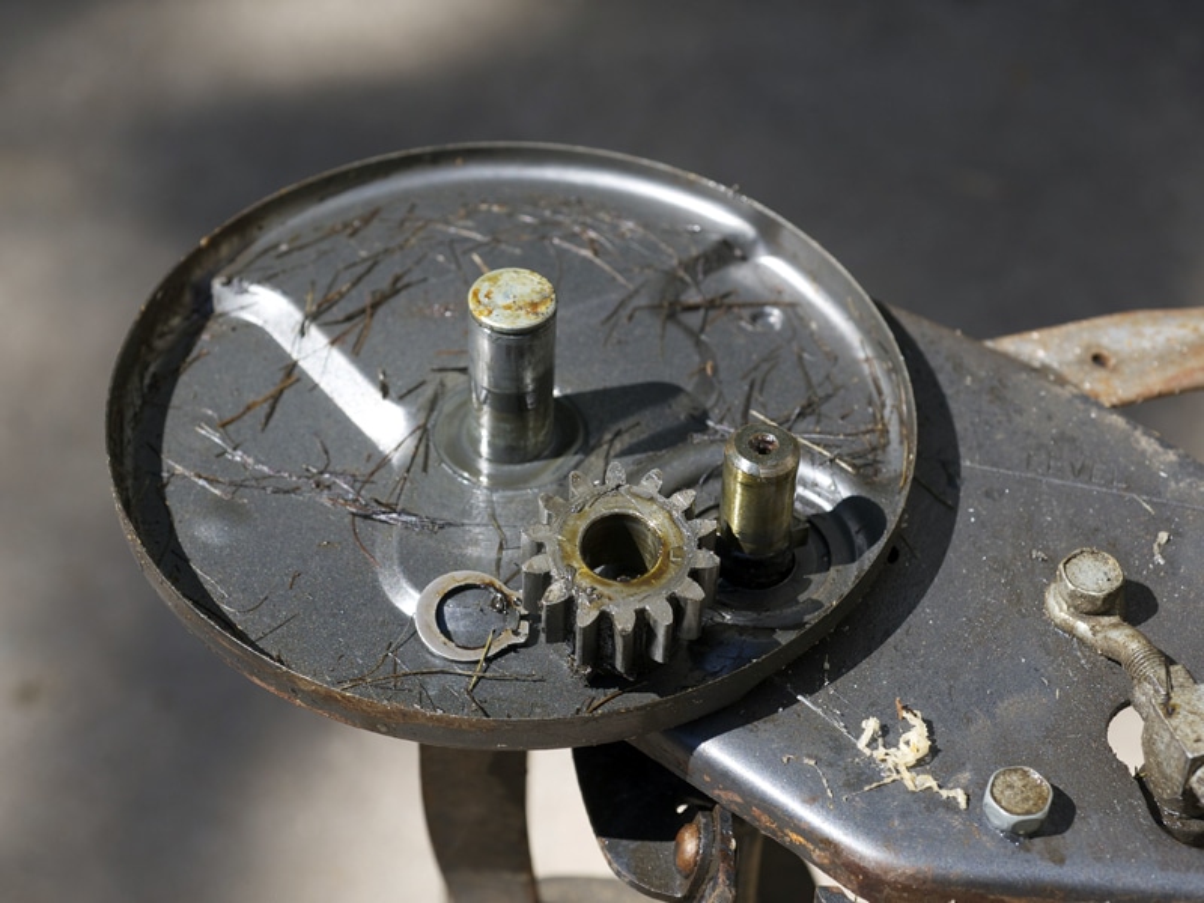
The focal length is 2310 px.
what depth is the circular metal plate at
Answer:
40.0 centimetres
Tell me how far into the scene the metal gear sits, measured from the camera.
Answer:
38.1 centimetres
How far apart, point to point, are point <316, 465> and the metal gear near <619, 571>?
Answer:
5.8 centimetres
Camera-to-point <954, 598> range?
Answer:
38.6 centimetres
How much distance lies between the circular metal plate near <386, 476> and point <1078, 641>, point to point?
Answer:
12.1 centimetres
